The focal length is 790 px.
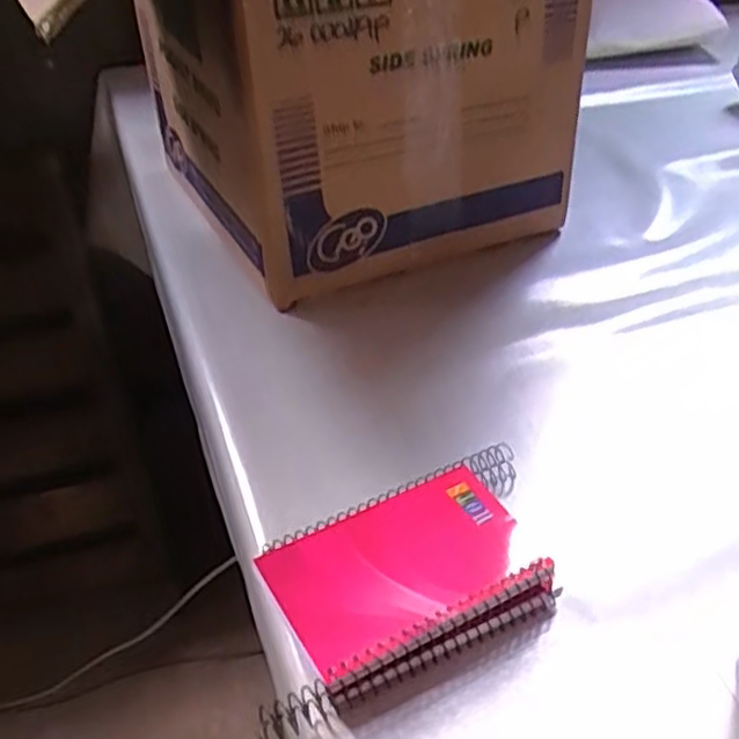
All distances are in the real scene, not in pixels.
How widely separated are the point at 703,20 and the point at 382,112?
732mm

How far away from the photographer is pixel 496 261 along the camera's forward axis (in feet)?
2.174

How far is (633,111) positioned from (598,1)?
0.784 feet

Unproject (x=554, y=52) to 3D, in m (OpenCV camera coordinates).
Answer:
(0.138, -0.235, 0.595)

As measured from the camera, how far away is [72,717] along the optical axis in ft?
3.857

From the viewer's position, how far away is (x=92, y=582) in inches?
53.28

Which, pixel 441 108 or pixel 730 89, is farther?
pixel 730 89

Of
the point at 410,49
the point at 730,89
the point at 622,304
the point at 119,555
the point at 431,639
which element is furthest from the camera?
the point at 119,555

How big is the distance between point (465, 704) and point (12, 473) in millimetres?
1079

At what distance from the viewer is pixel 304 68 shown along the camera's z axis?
53.0 cm

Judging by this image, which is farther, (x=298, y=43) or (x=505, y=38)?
(x=505, y=38)

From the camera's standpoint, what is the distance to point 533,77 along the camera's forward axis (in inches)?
23.53

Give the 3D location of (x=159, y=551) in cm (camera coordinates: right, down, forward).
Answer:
(-36.7, 32.2, 141.2)

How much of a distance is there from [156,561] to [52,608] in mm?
178

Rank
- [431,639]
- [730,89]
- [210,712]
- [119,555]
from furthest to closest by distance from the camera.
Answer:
[119,555] > [210,712] > [730,89] > [431,639]

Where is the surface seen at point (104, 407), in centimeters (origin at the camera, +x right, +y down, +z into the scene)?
(-41.4, 6.1, 128.6)

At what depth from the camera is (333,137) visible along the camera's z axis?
55.1 cm

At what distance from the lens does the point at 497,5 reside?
1.827 ft

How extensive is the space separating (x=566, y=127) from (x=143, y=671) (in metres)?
1.013

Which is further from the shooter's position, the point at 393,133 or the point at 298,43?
the point at 393,133

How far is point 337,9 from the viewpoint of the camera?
50.7 centimetres

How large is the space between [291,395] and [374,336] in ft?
0.265

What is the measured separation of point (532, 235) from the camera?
682 millimetres
